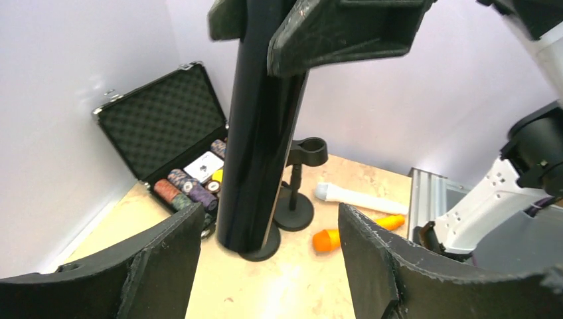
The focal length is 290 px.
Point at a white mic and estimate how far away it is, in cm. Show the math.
Pixel: (329, 193)
Endpoints: (315, 189), (407, 207)
Apparent size = sqrt((407 - 315)^2 + (207 - 189)^2) = 94 px
True size ≈ 24.3 cm
Depth = focal length * true size / apparent size = 290 * 24.3 / 94 = 75.0 cm
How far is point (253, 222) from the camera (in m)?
0.160
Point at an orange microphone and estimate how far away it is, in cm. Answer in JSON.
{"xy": [327, 237], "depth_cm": 62.6}
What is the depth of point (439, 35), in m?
0.569
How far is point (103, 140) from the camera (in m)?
0.671
